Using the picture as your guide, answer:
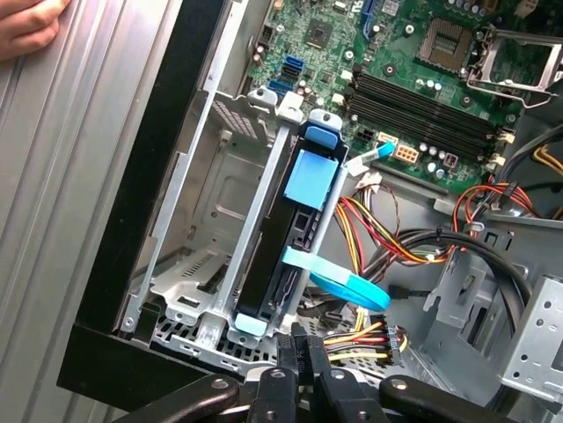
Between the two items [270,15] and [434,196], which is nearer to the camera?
[270,15]

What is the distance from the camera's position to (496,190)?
285 millimetres

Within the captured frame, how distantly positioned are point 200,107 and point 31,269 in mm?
298

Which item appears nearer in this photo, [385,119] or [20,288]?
[385,119]

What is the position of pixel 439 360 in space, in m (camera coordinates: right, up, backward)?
(0.136, -0.125, -0.298)

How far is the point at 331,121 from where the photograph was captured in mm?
175

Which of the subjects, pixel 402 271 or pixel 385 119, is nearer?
pixel 385 119

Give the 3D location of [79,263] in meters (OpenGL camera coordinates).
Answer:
(-0.203, -0.048, -0.347)

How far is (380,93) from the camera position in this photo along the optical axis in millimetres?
307

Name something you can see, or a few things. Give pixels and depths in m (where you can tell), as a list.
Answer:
- blue flat cable (347, 285)
- disk (280, 256): 0.186 m

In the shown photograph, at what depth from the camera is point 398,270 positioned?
1.103ft

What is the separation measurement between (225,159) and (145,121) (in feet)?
0.557

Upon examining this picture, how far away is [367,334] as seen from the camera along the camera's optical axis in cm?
16.7

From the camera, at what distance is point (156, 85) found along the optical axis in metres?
0.161

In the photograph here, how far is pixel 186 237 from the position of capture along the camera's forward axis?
1.066ft

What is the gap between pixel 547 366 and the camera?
7.04 inches

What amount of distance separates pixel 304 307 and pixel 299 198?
126 millimetres
